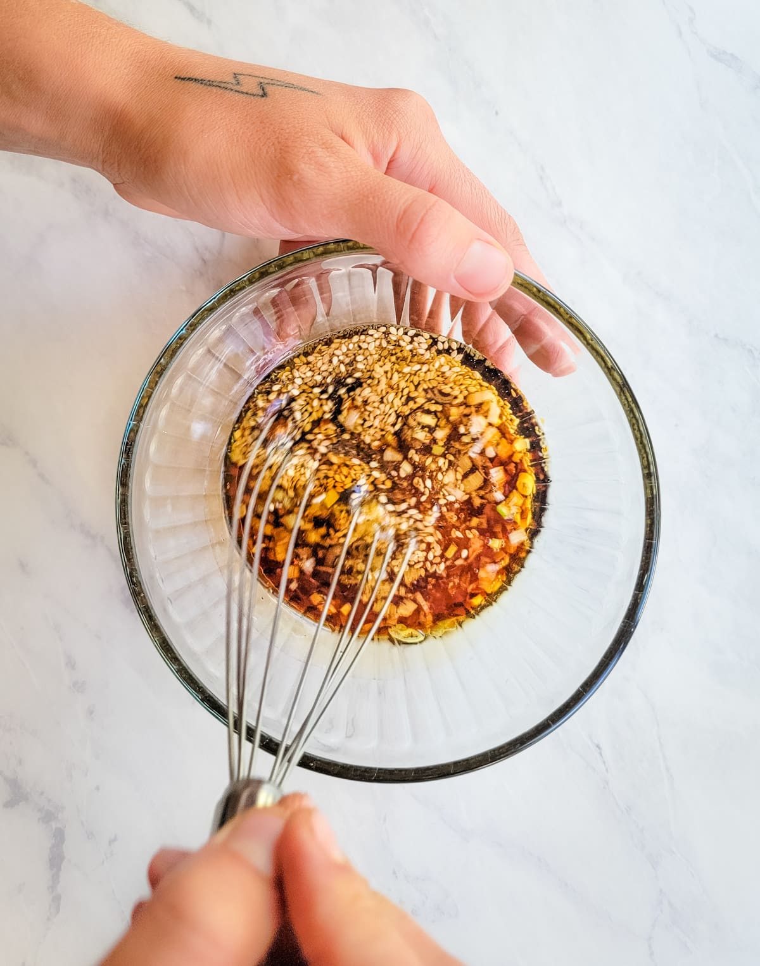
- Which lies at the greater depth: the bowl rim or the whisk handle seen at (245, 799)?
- The bowl rim.
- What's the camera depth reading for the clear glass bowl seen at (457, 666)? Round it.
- 31 centimetres.
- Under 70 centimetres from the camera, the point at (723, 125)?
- Yes.
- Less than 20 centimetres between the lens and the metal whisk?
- No.
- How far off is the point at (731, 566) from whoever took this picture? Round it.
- 34 centimetres.
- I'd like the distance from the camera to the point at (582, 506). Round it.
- 31 centimetres.
